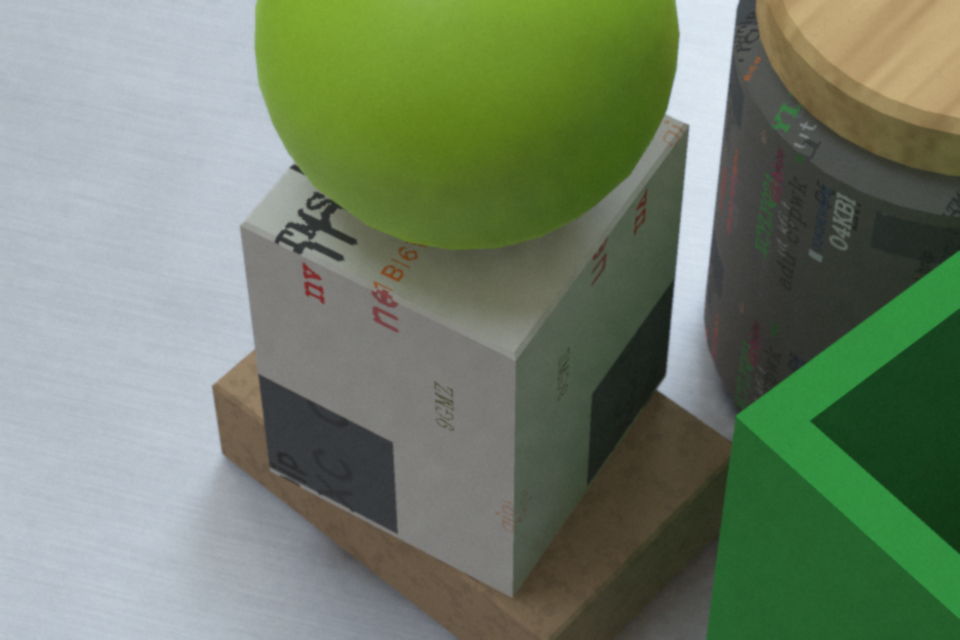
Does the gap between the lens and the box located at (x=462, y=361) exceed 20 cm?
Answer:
yes
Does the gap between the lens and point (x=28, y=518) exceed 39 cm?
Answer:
yes
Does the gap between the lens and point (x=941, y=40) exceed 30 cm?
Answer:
yes
